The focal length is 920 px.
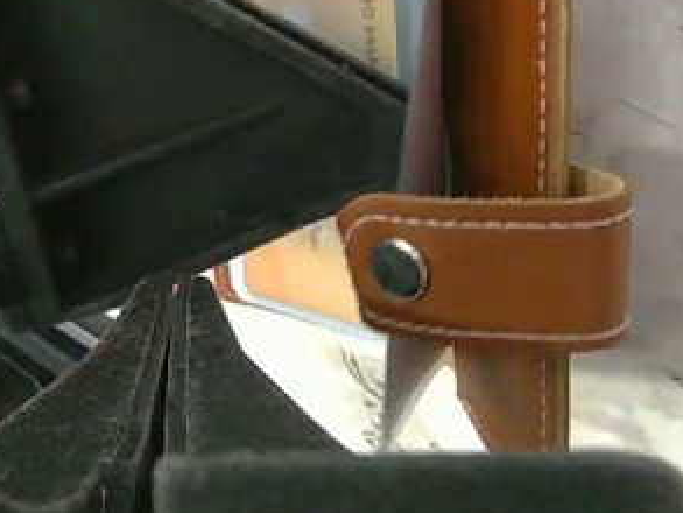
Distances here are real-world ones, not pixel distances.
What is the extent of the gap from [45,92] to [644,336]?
128 millimetres

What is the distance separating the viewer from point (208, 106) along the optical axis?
0.16 m

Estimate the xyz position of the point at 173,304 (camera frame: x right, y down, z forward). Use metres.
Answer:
(-0.023, 0.007, 0.125)

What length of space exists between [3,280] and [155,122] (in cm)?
3.7

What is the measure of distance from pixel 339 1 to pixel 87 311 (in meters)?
0.09

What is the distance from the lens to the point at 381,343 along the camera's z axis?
0.811 ft

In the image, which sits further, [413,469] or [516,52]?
[516,52]

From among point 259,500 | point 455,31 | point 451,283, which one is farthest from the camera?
point 455,31

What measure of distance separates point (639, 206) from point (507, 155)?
50 mm

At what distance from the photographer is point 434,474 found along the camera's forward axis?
3.5 cm

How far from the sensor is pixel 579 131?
194 mm

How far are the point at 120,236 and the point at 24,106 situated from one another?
0.03 meters

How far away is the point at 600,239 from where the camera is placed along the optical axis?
12.8cm

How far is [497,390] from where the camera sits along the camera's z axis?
6.16 inches

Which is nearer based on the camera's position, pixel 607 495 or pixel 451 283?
pixel 607 495

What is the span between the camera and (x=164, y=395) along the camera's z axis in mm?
94

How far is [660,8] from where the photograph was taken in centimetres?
17.6

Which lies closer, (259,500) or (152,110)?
(259,500)

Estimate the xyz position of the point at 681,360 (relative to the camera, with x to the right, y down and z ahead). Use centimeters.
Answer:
(6.6, 2.0, 19.3)

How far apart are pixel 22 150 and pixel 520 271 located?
0.260 feet

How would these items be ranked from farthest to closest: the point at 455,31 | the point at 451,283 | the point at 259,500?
the point at 455,31
the point at 451,283
the point at 259,500

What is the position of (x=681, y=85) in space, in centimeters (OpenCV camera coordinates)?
(6.3, -3.2, 17.7)

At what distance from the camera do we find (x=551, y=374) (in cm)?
14.3
